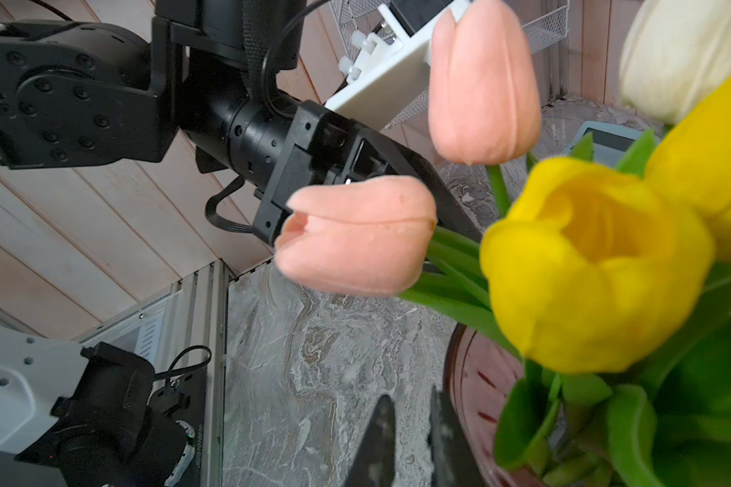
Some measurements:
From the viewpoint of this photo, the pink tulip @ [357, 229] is 9.1 cm away.
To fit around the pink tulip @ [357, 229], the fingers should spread 3.9 cm.
